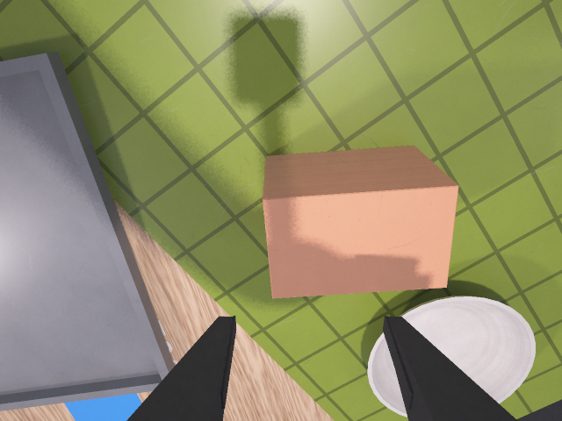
In this image, is the bowl located at <467, 341> over 400 mm away from the camera?
No

In this image, is the block located at <357, 222> over 470 mm away from the camera?
No

In this image, is the spot at <183, 212> over 600 mm away from the camera?
No

In this image, is the spot at <465, 367> over 500 mm away from the camera?
No

In this image, is the spot at <471, 21> over 400 mm away from the camera?
No

